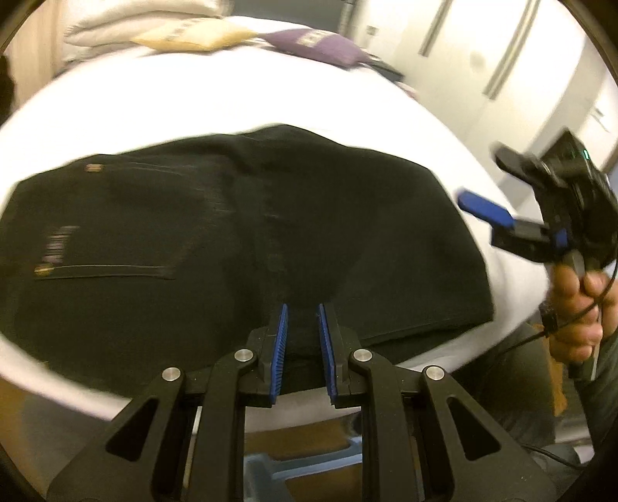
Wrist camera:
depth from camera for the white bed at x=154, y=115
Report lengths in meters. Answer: 0.265
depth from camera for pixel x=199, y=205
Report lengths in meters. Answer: 0.162
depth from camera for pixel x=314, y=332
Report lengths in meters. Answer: 0.134
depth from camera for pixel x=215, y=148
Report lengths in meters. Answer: 0.194
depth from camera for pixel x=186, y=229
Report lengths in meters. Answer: 0.151
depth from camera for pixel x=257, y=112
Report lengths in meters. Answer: 0.316
